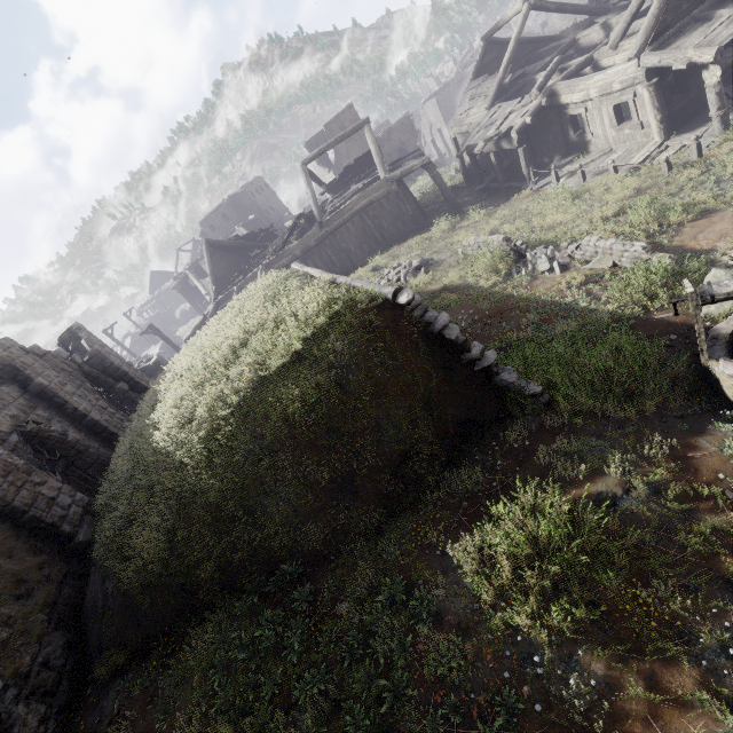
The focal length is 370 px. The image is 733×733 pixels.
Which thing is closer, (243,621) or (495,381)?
(243,621)

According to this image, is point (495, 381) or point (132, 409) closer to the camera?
point (495, 381)

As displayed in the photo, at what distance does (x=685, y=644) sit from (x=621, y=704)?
32.2 inches

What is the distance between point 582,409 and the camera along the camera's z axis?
5852 mm

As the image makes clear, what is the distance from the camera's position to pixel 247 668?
4613 mm

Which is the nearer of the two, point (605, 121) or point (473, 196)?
point (605, 121)

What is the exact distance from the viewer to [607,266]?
9.31 metres

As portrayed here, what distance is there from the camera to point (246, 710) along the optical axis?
4168mm

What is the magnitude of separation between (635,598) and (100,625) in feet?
25.0

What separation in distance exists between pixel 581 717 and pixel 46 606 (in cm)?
827

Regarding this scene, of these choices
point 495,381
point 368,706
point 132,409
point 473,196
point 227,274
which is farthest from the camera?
point 227,274

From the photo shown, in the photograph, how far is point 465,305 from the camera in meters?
11.0

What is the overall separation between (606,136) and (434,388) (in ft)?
56.9

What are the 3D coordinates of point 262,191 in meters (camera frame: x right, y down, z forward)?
(-14.51, -24.45, 51.31)

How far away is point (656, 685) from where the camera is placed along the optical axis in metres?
3.23

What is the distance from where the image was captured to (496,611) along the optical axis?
13.7 feet

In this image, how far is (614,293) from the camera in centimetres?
799

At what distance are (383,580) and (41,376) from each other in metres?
11.7

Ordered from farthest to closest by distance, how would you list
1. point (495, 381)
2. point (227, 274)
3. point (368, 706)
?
point (227, 274)
point (495, 381)
point (368, 706)

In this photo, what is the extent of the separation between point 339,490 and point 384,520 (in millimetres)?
818

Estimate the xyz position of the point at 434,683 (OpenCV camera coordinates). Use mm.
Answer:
(720, 3347, 3873)

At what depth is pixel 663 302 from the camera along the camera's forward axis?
23.8 ft

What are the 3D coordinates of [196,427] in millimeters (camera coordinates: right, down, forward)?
(-2866, 1033, 6176)
